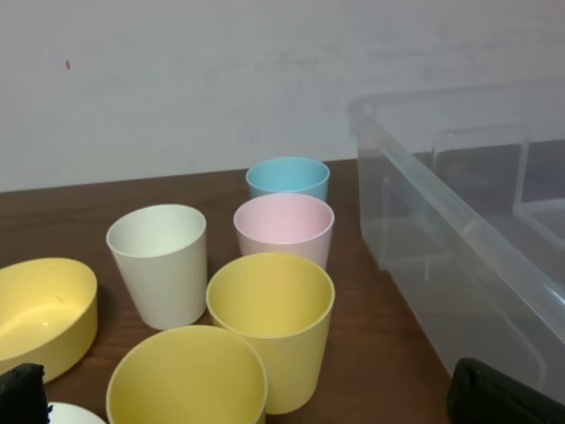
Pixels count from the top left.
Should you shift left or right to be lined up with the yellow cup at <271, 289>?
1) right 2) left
1)
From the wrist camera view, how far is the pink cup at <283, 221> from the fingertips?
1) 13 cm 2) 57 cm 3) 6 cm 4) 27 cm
4)
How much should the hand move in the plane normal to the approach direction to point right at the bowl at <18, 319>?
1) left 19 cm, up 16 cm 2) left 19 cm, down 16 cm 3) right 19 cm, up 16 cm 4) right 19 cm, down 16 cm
2)
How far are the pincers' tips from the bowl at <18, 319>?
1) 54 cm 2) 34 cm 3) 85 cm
2)
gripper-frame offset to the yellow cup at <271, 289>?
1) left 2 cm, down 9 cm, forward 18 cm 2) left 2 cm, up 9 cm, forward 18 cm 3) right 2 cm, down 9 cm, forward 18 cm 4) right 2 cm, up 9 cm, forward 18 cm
3)
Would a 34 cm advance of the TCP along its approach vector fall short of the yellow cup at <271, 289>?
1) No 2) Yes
1)
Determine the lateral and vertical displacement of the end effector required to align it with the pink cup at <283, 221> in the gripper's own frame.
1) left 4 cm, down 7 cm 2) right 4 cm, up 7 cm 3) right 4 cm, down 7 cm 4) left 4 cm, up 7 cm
3)
